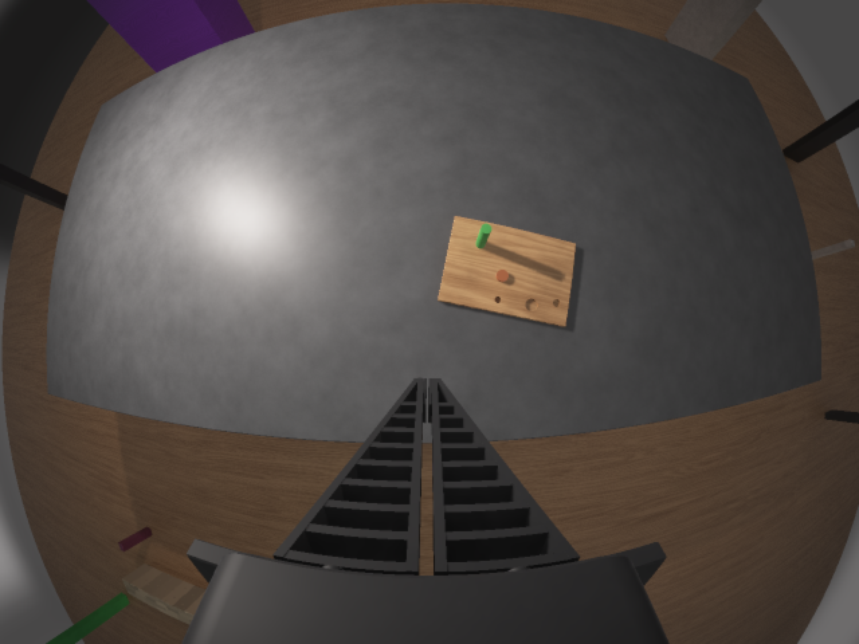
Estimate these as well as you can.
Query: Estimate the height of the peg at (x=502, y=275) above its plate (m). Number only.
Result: 0.006
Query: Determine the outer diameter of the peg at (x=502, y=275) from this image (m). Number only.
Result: 0.016
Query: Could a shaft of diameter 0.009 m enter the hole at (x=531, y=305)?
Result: Yes
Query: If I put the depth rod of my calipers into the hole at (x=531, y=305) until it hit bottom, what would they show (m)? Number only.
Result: 0.004
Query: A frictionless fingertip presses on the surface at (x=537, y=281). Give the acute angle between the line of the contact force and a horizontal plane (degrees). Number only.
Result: 90
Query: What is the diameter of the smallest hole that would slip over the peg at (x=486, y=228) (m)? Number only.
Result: 0.013
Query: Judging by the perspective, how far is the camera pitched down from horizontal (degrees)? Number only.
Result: 85
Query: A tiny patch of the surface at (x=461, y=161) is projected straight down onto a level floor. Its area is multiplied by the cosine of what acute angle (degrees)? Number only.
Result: 0
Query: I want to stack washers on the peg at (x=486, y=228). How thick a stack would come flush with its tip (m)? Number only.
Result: 0.062
